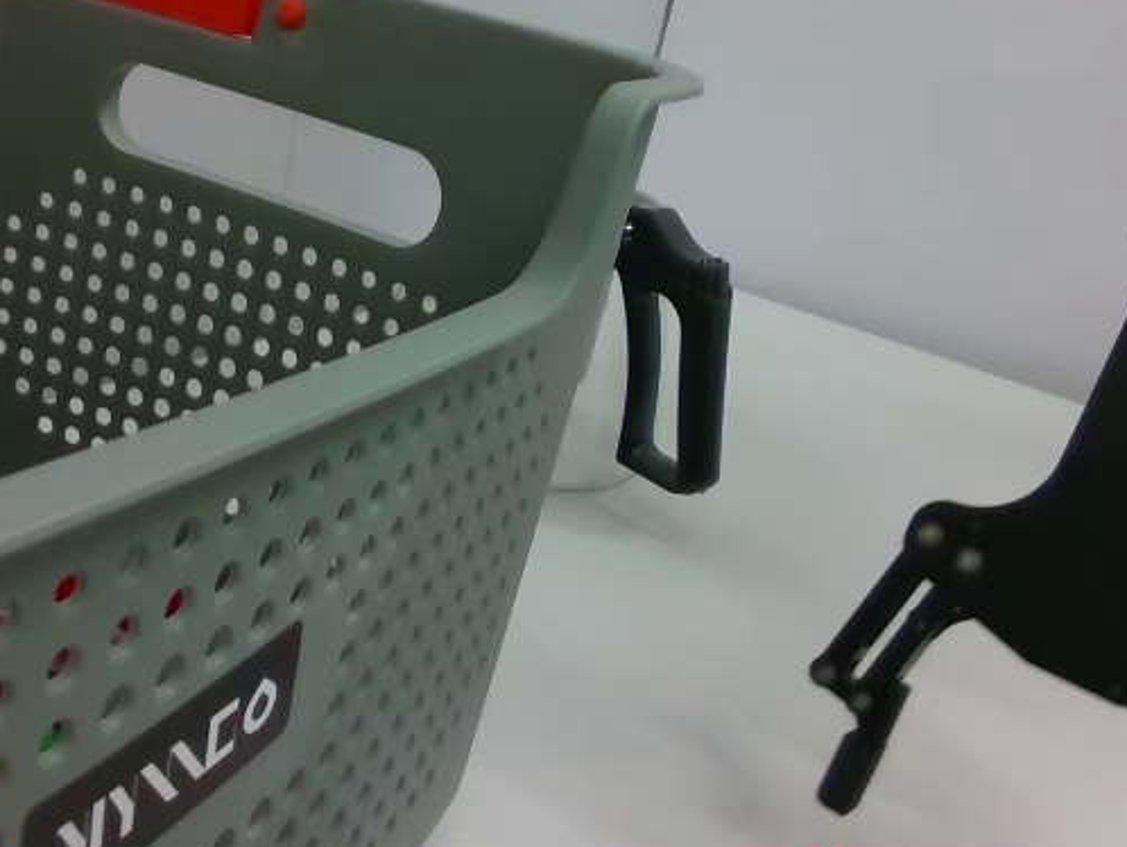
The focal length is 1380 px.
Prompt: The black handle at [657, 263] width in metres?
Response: 0.039

